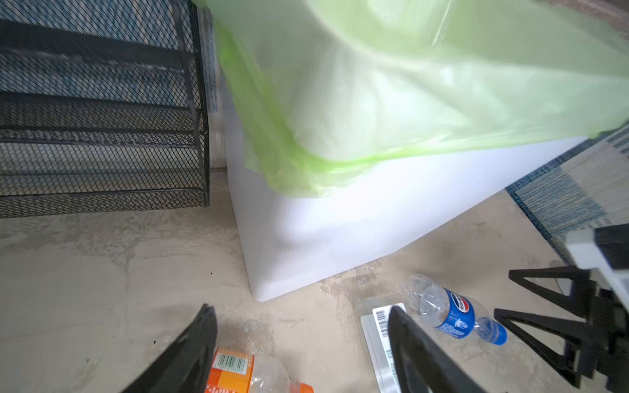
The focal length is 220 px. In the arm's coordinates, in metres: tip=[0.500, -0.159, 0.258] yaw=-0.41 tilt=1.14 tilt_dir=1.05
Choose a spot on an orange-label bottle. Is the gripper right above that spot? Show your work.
Orange-label bottle: pixel (238, 371)
Where the gripper would land: (255, 355)
Offset right in the image ≈ -0.019 m
Offset up in the image ≈ -0.015 m
Image right, in the arm's axes = (cos(yaw), sin(yaw)) = (cos(-0.41), sin(-0.41)) = (0.917, -0.399)
Image up, in the arm's axes = (-sin(yaw), cos(yaw)) = (0.399, 0.917)
Move = offset right × image right + offset up × image up = -0.019 × (0.917, -0.399) + (-0.015) × (0.399, 0.917) = (-0.023, -0.006) m
Target = tip + move = (0.500, -0.159) + (-0.023, -0.006) = (0.477, -0.165) m
Distance to move = √((-0.023)² + (-0.006)²) = 0.024 m
Lined up (within 0.02 m)? 0.024 ≥ 0.02, so no
